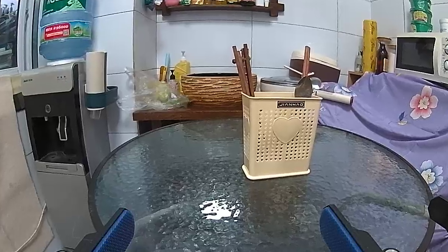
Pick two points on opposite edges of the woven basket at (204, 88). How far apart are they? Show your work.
Actual span ~ 14.4 cm
Opposite edges: (211, 73), (211, 105)
Span in the image = 105 - 73 = 32 px
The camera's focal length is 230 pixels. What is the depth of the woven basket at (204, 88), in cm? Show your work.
Distance from the camera = focal length * actual span / span in the image = 230 * 14.4 / 32 = 103.5 cm
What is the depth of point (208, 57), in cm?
136.7
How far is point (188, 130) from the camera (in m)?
0.740
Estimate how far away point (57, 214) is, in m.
0.895
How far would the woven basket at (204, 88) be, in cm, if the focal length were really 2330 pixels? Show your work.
Distance from the camera = focal length * actual span / span in the image = 2330 * 14.4 / 32 = 1048.5 cm
